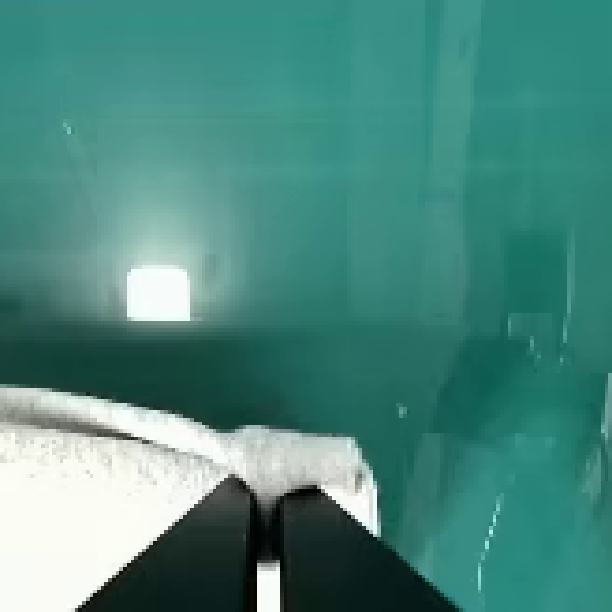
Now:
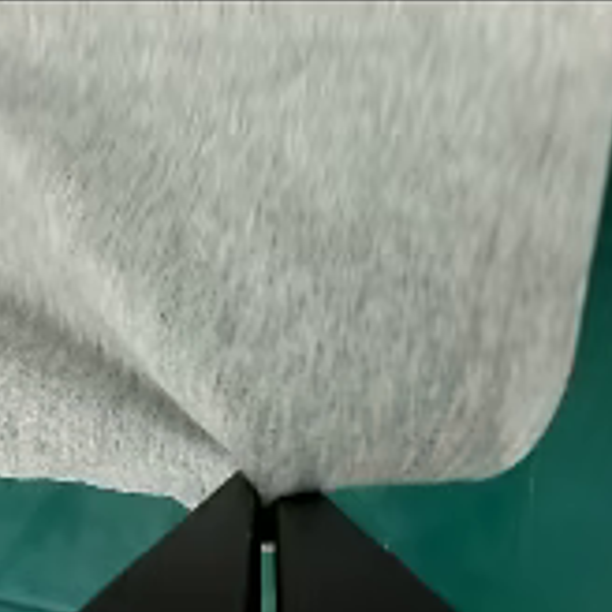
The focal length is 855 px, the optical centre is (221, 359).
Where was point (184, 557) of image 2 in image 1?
on the gripper
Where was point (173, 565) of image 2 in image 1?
on the gripper
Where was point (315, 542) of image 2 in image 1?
on the gripper
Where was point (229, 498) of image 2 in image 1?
on the gripper
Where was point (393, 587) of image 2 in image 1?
on the gripper
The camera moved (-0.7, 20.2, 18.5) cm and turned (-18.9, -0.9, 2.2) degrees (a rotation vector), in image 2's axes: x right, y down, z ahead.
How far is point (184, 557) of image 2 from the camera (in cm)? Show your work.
Same point in image 1: it moves with the camera, so can't triangulate
Depth ≈ 12.2 cm
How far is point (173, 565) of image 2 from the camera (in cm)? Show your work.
Same point in image 1: it moves with the camera, so can't triangulate
Depth ≈ 12.0 cm
